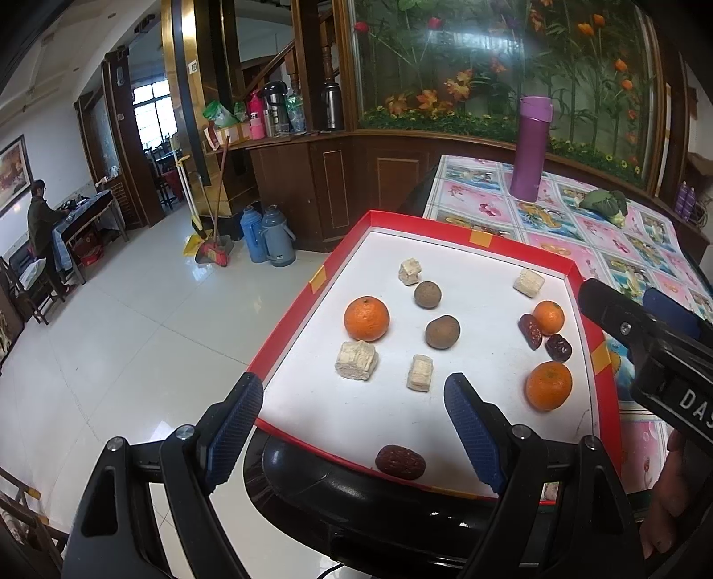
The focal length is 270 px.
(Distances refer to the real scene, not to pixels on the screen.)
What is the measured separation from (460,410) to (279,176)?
1.647 meters

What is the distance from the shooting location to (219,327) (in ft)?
4.404

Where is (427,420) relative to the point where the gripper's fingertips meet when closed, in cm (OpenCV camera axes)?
(4.8, 4.2, 3.1)

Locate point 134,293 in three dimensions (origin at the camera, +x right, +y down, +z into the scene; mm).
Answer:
(-1715, -62, 1653)

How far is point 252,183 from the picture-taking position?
194.7cm

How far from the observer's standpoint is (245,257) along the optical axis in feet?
5.941

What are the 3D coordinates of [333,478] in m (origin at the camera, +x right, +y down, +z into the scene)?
(-0.012, 0.107, 0.141)

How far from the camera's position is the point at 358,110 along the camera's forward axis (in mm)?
1249

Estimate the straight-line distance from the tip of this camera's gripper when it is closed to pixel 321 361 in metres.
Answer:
0.072

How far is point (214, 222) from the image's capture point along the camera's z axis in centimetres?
180.7

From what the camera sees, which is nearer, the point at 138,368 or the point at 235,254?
the point at 138,368

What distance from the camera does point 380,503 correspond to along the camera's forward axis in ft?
0.421

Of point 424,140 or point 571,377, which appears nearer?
point 571,377

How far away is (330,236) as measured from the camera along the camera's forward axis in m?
1.686

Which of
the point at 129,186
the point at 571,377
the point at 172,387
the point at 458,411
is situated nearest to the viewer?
the point at 458,411

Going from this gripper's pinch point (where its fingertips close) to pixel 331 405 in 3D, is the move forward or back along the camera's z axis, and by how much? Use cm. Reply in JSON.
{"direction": "forward", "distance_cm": 4.2}

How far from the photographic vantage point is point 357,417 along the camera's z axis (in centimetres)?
16.6

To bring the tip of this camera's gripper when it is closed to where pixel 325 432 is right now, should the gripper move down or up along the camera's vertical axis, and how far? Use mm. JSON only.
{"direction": "down", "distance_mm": 48}

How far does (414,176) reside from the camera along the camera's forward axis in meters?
1.347

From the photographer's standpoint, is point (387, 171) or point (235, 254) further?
point (235, 254)

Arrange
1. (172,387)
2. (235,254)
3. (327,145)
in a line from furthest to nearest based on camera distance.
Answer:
(235,254)
(327,145)
(172,387)

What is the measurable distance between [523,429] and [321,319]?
181 millimetres

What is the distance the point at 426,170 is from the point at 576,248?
1156 millimetres

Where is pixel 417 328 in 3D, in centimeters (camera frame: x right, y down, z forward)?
(5.1, 2.2, 21.7)

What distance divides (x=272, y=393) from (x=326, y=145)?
4.749 ft

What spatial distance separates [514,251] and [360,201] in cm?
143.6

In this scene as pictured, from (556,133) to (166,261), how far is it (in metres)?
2.882
